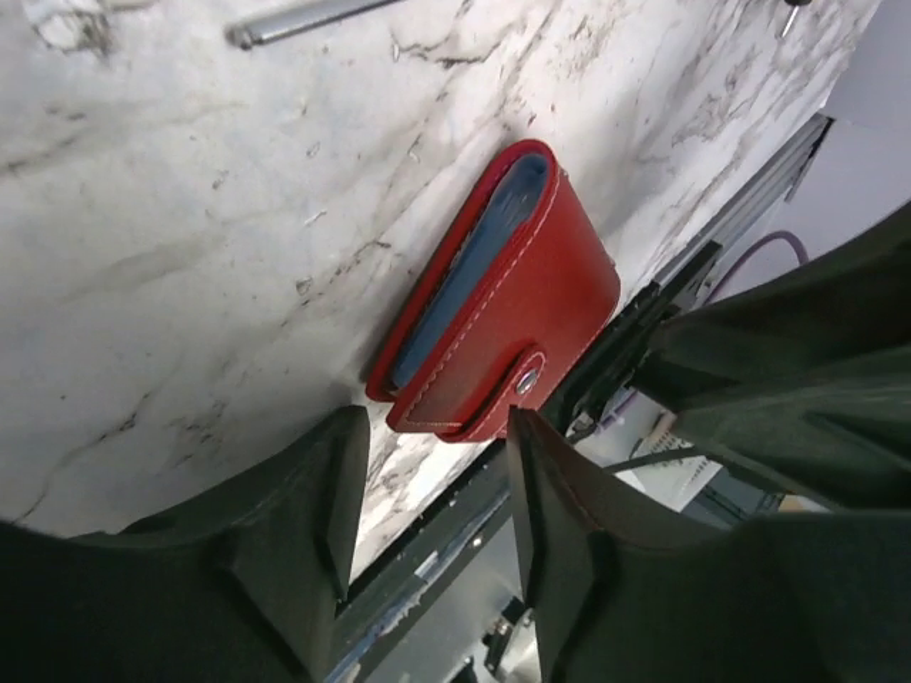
(1) If the screwdriver at [789, 22] were slid sideways to the farther side edge of the photo, which edge would it reach, right or left?
Solution: left
(2) Starting from the middle of the photo, should the arm slide left or right to touch the thin metal rod at [282, 22]?
Solution: left
(3) Sliding the thin metal rod at [282, 22] away from the screwdriver at [789, 22]? Push it right or left, as the camera sees it?
Solution: left
